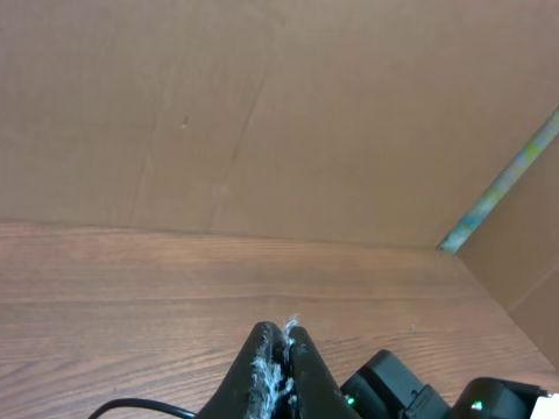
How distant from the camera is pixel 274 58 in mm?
578

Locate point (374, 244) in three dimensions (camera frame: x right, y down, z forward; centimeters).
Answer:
(24.3, 9.1, 96.4)

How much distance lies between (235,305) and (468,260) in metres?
0.74

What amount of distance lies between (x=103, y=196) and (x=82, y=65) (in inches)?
8.54

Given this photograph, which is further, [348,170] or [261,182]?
[348,170]

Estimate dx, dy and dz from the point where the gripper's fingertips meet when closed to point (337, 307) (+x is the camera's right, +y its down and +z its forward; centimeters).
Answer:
(11.1, 15.6, 63.4)

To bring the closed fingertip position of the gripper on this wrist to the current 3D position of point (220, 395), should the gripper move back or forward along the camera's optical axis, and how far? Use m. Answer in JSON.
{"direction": "back", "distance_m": 0.035}

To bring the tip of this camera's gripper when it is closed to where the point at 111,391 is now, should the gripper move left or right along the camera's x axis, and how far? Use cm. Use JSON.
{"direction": "left", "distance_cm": 20.6}

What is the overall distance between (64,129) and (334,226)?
0.56 metres

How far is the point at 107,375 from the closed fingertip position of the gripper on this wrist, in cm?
47.0

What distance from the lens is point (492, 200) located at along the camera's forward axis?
100.0cm

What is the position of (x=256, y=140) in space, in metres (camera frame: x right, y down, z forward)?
(-0.039, -0.120, 0.660)

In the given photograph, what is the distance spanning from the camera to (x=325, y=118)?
0.68m

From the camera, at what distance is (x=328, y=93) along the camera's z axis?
0.65m

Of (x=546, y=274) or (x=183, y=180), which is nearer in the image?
(x=183, y=180)

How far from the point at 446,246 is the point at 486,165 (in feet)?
0.92

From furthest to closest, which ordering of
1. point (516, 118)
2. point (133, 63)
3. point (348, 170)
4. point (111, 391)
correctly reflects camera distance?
point (516, 118) > point (348, 170) > point (133, 63) > point (111, 391)

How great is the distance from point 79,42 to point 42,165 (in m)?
0.20

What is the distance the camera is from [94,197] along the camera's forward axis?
63.3 centimetres

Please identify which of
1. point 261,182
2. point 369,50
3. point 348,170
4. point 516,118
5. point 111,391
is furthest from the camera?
point 516,118

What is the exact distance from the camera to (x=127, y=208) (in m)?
0.67

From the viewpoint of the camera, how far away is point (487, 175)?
930mm

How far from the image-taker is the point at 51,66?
0.49 m

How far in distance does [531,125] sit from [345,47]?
21.71 inches

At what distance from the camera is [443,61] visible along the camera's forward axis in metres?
0.67

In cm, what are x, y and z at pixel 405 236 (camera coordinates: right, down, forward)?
(33.2, 7.2, 98.8)

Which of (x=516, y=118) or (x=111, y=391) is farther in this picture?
(x=516, y=118)
